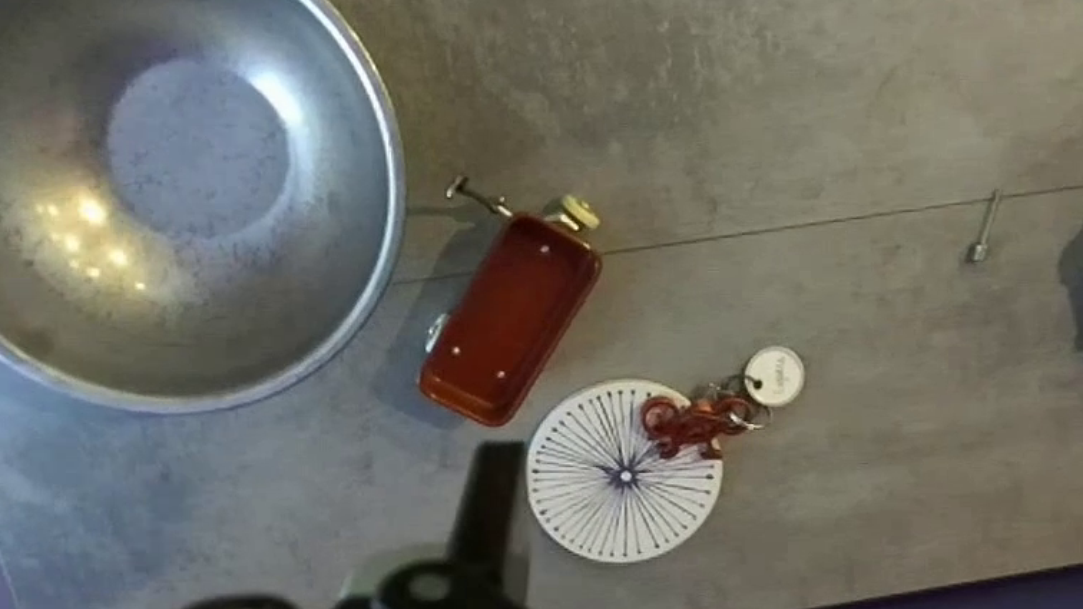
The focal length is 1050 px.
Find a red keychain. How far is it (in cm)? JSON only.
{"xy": [689, 424], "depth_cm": 54.2}
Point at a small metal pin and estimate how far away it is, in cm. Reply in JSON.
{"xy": [980, 245], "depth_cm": 54.3}
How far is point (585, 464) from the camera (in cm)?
55.3
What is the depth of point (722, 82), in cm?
50.3
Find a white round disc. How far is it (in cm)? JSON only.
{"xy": [605, 510], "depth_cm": 56.3}
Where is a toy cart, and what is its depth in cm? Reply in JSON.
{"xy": [510, 320], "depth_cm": 49.9}
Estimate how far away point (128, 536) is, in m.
0.549
